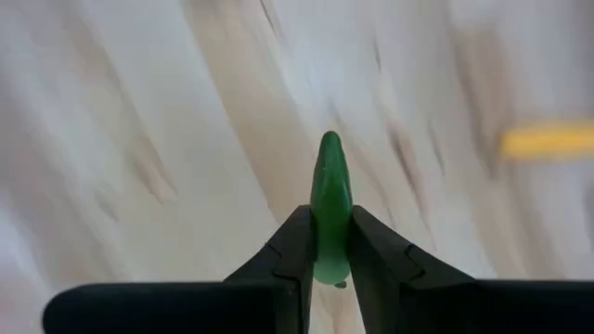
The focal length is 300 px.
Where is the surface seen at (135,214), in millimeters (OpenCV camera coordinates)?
(-90, 24, 161)

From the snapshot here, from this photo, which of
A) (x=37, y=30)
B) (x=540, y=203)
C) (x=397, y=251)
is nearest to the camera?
(x=397, y=251)

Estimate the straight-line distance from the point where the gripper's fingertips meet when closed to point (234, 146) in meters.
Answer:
0.075

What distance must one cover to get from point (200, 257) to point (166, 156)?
59mm

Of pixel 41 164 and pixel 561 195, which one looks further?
pixel 561 195

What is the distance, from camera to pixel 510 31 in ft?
0.530

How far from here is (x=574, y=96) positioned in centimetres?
17.0

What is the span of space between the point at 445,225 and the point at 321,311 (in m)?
0.089

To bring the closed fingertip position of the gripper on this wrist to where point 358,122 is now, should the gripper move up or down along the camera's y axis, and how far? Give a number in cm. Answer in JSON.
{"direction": "up", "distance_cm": 4.4}

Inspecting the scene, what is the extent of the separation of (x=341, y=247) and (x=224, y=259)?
0.317 feet

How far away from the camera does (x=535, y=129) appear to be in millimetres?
171

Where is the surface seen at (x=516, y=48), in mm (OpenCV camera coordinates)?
(118, -66, 163)

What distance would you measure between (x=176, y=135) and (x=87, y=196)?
5.8 centimetres

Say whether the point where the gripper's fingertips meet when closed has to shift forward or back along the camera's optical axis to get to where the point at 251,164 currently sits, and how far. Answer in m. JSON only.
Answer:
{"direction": "forward", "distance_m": 0.053}

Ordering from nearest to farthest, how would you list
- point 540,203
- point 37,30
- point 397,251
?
point 397,251, point 37,30, point 540,203

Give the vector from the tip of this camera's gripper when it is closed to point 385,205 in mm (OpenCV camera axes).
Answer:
(38, 2, 63)

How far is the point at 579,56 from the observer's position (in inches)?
6.56

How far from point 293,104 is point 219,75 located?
0.133 feet

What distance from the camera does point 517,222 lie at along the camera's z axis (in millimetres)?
180

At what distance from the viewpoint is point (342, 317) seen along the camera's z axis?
0.181m

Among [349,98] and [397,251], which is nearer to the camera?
[397,251]

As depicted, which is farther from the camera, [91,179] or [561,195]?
[561,195]

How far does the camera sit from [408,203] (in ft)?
0.566

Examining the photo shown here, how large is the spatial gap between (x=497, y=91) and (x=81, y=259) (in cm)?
24.7

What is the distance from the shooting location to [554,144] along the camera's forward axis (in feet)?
0.571

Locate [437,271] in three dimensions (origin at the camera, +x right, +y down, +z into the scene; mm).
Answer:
(28, 21, 61)

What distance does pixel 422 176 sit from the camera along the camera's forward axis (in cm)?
17.1
